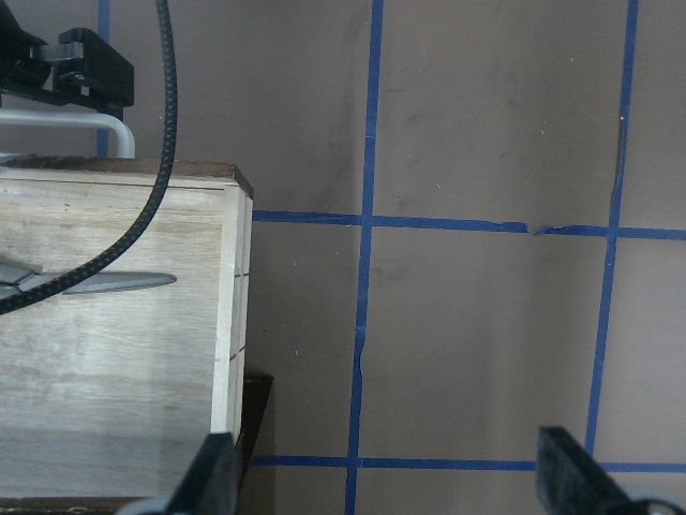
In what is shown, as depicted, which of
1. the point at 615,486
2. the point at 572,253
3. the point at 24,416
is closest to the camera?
the point at 615,486

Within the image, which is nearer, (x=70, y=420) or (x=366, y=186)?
(x=70, y=420)

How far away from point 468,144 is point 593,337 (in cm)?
22.4

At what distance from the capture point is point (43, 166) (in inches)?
11.16

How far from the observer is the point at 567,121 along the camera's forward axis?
18.09 inches

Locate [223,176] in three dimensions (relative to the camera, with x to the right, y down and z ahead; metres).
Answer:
(-0.070, -0.048, 0.289)

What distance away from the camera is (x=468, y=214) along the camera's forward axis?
1.527 feet

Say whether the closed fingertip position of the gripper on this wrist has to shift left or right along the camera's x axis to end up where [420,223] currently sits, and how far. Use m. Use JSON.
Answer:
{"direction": "right", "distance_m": 0.059}

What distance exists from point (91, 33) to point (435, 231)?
311 mm

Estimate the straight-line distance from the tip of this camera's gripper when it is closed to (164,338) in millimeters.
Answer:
233

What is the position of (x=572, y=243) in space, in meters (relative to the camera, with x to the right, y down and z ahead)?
(0.217, -0.016, 0.473)

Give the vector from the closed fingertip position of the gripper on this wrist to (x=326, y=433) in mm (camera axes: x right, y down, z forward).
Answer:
(-29, 112, 323)

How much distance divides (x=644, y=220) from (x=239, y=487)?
42.7 centimetres

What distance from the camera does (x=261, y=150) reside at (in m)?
0.450

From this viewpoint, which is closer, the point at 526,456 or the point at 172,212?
the point at 172,212

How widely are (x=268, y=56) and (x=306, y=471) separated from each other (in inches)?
15.39

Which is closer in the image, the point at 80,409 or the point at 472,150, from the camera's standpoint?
the point at 80,409

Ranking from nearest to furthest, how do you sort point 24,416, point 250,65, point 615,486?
point 615,486
point 24,416
point 250,65

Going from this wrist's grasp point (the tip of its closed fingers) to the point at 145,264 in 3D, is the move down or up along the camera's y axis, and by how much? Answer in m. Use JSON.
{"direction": "up", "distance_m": 0.054}

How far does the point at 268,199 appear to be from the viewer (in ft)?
1.494

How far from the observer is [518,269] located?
0.473m

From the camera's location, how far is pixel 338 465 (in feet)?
1.598

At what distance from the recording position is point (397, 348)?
0.477 meters

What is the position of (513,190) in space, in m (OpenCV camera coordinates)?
(0.159, -0.064, 0.465)

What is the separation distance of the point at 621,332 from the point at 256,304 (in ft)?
1.161

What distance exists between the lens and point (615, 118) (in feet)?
1.512

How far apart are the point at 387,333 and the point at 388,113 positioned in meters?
0.204
